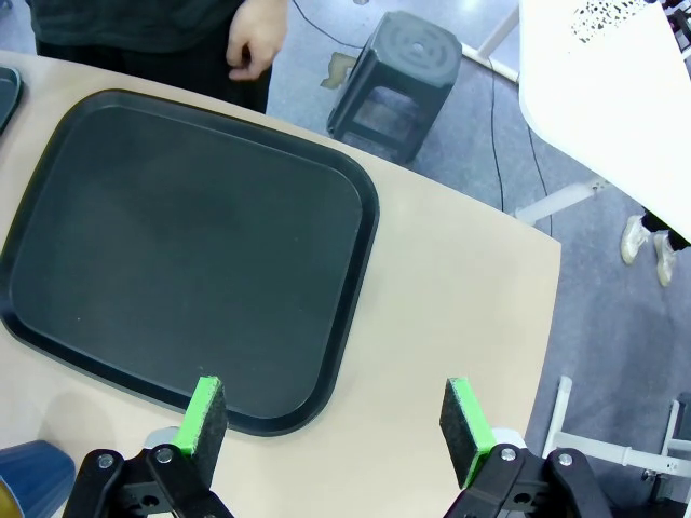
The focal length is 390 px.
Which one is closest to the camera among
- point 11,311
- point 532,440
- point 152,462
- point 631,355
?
point 152,462

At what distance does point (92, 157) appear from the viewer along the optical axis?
319 millimetres

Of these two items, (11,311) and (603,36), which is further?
(603,36)

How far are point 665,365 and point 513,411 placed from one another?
1.938 meters

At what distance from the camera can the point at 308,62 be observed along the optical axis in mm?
1347

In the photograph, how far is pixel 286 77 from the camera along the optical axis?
4.319ft

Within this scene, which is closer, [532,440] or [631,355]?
[532,440]

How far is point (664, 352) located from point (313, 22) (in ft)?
7.670

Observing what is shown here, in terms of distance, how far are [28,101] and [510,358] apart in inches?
24.31

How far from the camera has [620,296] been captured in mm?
1498

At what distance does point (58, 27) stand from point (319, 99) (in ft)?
3.615

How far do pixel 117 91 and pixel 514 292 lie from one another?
1.556 feet

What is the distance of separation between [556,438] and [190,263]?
1488 millimetres

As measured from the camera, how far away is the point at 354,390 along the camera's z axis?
1.126ft

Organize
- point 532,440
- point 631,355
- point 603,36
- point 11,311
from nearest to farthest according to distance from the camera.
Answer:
point 11,311 < point 603,36 < point 532,440 < point 631,355

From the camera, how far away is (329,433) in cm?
33.1

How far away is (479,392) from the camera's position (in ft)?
1.215

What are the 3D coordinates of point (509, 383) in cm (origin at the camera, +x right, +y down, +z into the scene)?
(17.3, 12.4, 37.9)

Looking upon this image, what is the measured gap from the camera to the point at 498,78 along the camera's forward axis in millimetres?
1550

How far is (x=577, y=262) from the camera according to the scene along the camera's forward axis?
146.0 cm

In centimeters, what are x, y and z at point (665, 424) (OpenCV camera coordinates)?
(173.5, 85.4, 147.3)

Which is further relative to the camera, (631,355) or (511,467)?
(631,355)

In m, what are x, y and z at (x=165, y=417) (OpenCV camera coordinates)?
(-0.159, 0.131, 0.301)
